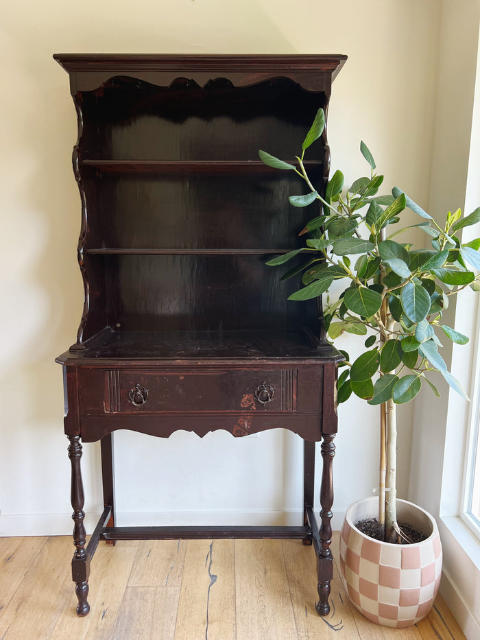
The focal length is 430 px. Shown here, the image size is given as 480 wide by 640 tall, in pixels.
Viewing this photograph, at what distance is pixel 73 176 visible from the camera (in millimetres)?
1846

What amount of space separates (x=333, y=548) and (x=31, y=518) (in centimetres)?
143

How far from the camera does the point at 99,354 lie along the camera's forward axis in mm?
1544

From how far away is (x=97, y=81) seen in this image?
1.55m

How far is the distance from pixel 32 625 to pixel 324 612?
3.53 feet

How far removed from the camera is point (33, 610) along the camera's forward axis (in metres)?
1.63

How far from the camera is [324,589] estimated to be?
5.25 ft

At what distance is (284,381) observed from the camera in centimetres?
153

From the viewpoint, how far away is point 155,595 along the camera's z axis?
170cm

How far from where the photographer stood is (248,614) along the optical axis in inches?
63.4

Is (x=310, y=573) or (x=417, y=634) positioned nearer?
(x=417, y=634)

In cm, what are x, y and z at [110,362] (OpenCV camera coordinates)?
(-45, 15, 149)

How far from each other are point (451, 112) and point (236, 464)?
1.79 metres

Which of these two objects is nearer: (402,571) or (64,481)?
(402,571)

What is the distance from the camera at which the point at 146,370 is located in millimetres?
1518

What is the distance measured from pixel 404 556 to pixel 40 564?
1518mm

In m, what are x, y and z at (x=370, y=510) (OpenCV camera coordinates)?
(0.54, 0.79, 1.76)

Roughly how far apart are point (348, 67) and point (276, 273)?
3.05ft

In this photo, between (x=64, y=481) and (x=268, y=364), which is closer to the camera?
(x=268, y=364)

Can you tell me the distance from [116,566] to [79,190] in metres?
1.58

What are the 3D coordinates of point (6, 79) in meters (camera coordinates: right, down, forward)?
(-0.98, -1.01, 1.79)
